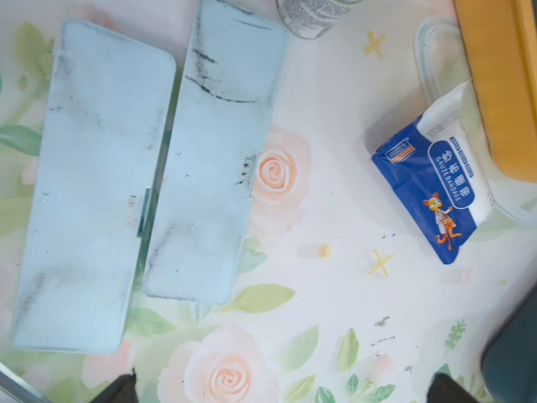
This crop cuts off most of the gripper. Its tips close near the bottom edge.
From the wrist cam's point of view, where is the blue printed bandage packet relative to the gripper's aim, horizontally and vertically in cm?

Needs 11.7 centimetres right and 1.7 centimetres up to point at the blue printed bandage packet.

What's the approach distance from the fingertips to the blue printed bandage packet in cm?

Estimated 18.5 centimetres.

